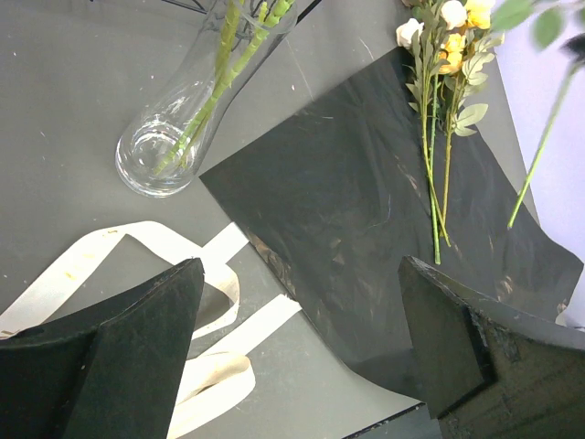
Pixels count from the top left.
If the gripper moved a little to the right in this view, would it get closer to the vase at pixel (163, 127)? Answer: no
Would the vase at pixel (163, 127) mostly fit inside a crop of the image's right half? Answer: no
